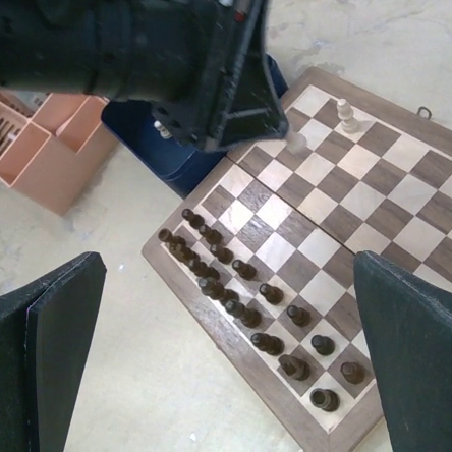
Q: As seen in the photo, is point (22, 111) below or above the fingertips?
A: above
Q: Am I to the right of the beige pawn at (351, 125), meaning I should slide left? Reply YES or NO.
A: NO
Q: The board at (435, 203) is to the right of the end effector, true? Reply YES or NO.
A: YES
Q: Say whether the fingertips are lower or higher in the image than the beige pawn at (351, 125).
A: lower
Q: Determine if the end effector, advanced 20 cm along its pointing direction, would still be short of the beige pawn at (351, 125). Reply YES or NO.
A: YES
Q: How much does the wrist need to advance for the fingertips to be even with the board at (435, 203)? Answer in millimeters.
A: about 161 mm
